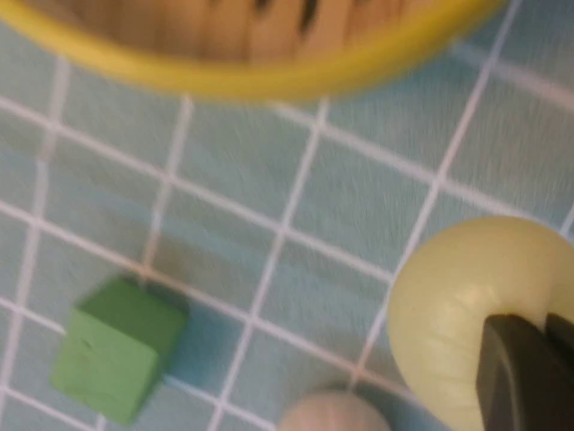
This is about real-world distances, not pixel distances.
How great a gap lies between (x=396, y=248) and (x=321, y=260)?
0.100 feet

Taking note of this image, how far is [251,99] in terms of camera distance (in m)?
0.144

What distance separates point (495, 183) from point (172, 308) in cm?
14.1

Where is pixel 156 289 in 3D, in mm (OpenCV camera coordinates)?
(-56, 32, 236)

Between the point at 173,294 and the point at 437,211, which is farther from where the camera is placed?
the point at 173,294

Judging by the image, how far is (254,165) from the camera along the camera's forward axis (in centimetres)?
21.4

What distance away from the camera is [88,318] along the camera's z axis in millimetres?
205

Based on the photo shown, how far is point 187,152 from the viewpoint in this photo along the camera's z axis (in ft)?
0.713

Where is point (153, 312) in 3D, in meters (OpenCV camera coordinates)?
(-0.055, 0.040, 0.225)

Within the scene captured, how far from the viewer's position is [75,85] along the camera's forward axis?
0.217m

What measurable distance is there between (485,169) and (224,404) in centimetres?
15.0

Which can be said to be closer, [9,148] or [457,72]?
[457,72]

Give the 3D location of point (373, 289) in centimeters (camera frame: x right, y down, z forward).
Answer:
(3.5, 3.0, 21.8)

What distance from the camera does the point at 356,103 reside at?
201 millimetres

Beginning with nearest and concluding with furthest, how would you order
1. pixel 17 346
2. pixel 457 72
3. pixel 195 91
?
pixel 195 91 → pixel 457 72 → pixel 17 346

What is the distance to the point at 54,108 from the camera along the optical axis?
222mm

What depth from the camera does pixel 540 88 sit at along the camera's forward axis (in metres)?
0.188

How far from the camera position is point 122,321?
0.689 ft

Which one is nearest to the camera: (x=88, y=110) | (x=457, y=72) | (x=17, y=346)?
(x=457, y=72)

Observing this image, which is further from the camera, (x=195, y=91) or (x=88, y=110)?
(x=88, y=110)

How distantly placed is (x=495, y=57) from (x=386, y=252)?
3.20 inches

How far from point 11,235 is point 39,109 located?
0.191ft

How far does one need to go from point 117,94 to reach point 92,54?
6.8 cm
